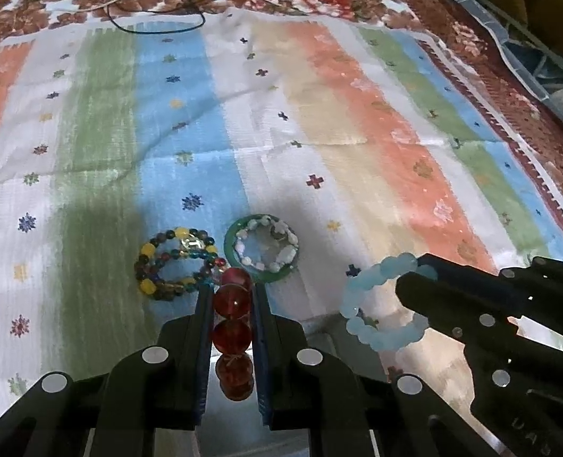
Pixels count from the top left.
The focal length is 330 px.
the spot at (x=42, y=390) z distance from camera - 55 mm
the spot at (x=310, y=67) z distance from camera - 528 mm
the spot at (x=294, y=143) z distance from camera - 407 mm
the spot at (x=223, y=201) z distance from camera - 343 mm
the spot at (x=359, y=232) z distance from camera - 359 mm
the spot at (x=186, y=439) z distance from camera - 211 mm
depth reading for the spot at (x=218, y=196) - 345 mm
